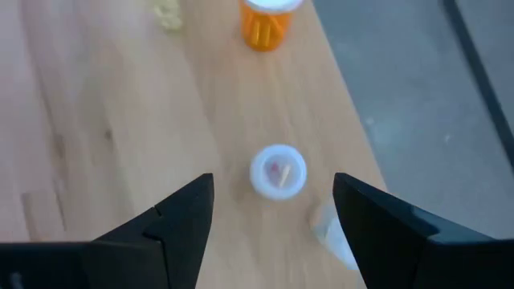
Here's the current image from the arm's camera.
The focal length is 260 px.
end effector lateral offset to the orange bottle: 0.4 centimetres left.
vertical aim offset for the orange bottle, gripper frame: 7.3 centimetres up.
